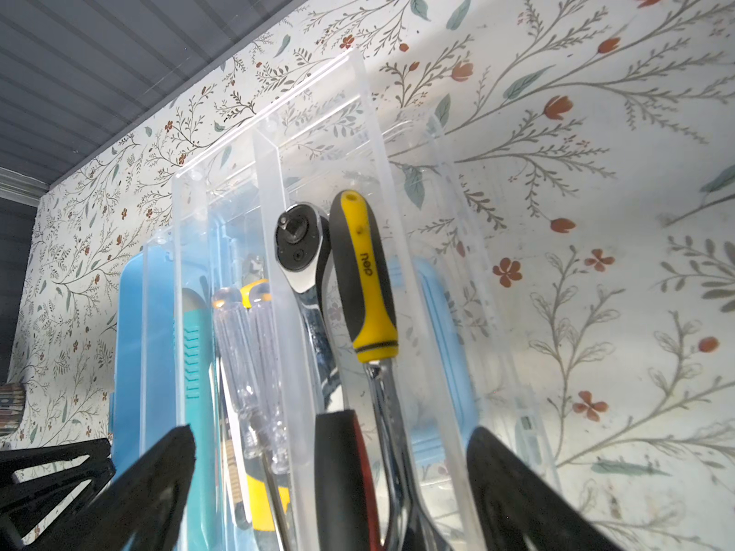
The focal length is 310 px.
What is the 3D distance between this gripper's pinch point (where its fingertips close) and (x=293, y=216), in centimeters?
8.4

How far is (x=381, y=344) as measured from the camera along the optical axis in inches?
4.27

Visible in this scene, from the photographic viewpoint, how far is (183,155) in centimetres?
39.3

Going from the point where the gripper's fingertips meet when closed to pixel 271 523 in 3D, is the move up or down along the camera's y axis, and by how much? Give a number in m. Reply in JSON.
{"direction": "down", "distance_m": 0.065}

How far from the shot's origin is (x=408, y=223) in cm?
24.4

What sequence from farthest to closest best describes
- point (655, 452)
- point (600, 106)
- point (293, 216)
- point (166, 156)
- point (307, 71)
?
point (166, 156) → point (307, 71) → point (600, 106) → point (655, 452) → point (293, 216)

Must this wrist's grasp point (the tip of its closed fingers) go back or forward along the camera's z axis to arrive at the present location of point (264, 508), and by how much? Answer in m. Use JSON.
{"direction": "forward", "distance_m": 0.057}

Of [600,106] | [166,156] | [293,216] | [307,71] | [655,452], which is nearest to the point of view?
[293,216]

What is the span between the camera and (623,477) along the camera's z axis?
0.574 feet

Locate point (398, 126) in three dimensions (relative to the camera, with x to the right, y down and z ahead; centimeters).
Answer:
(2.4, -11.7, 26.1)

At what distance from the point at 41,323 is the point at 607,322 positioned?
0.810 m

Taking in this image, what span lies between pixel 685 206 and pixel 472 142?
118mm

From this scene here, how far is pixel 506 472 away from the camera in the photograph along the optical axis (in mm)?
78

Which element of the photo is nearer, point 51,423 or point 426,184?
point 426,184

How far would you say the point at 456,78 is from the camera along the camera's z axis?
247mm

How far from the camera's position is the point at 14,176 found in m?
0.601

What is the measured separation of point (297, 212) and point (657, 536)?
221 mm

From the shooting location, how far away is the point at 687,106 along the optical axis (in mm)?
189

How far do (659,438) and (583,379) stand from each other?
1.40 inches

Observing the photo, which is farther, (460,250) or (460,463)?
(460,250)

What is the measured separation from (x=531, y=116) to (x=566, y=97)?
0.067 ft

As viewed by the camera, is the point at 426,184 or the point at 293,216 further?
the point at 426,184

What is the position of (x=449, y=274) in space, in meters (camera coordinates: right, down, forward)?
(0.055, -0.001, 0.226)

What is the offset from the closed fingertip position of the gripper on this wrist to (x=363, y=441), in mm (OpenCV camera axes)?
(11, 6, 16)

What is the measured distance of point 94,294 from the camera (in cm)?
43.7

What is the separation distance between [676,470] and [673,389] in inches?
1.37

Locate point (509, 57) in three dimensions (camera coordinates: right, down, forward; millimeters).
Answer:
(100, -147, 233)
